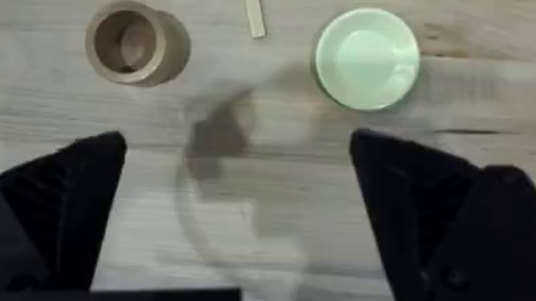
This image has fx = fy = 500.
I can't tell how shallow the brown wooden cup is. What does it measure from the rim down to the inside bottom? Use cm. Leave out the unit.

6

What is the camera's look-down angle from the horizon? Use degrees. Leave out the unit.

85

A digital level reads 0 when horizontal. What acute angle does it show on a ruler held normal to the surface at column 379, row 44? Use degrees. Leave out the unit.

87

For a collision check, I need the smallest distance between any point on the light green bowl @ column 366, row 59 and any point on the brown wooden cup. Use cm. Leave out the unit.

10

